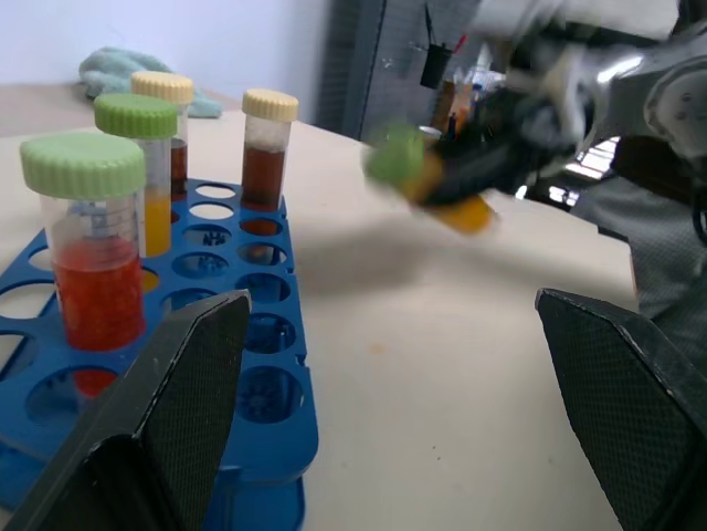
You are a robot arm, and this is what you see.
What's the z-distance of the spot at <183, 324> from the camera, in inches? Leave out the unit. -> 3
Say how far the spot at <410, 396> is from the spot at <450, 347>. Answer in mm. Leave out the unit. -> 55
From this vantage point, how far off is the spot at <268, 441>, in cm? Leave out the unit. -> 14
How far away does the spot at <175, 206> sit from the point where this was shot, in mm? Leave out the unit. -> 276
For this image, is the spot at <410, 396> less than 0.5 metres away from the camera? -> Yes.
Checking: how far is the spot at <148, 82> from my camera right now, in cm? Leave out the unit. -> 24
